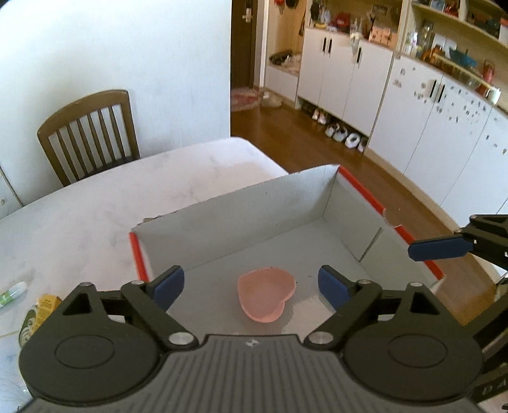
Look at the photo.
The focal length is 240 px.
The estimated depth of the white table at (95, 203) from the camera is 386 mm.
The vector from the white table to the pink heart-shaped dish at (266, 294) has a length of 355 mm.
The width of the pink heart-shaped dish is 69 mm.
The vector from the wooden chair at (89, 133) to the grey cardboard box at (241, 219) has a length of 1009 mm.
